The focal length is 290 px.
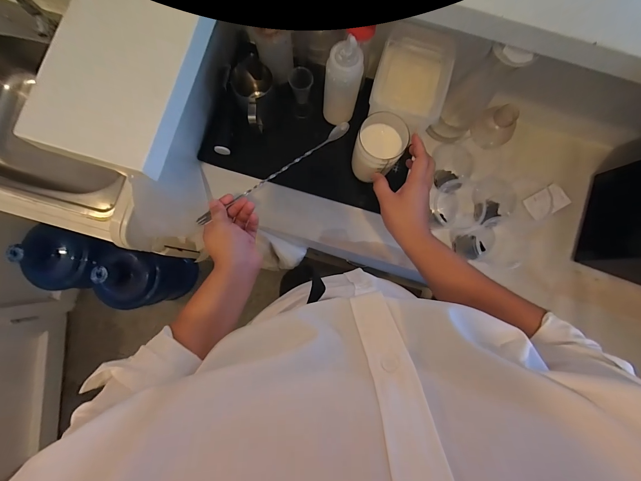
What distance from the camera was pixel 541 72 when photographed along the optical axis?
62.9cm

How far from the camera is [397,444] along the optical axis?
15.4 centimetres

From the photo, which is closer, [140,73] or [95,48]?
[95,48]

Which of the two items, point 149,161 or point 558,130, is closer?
point 149,161

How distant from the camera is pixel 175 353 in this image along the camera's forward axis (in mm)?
350

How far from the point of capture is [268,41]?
0.504m

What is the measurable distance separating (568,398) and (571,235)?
598mm

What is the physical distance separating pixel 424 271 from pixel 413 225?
0.230 feet

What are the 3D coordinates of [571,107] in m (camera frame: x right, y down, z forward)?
(0.551, -0.294, 0.640)

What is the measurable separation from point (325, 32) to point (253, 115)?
0.190 meters

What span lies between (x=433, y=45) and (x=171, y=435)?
2.076 ft

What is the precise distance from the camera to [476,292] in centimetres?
39.0

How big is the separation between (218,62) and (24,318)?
127.3 centimetres

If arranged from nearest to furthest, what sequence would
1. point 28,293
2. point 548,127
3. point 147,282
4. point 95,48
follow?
point 95,48, point 548,127, point 147,282, point 28,293

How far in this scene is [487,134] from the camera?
2.096 ft

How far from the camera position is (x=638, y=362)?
61.4 cm

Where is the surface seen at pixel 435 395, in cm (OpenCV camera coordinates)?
(6.9, 9.4, 17.6)

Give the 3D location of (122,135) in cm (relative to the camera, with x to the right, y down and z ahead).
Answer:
(-32.7, -17.3, 48.1)

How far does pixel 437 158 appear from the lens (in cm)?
65.2

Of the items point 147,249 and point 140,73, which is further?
point 147,249

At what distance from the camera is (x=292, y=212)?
64.2 centimetres

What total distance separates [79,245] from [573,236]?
143.3cm

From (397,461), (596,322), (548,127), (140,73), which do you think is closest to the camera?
(397,461)
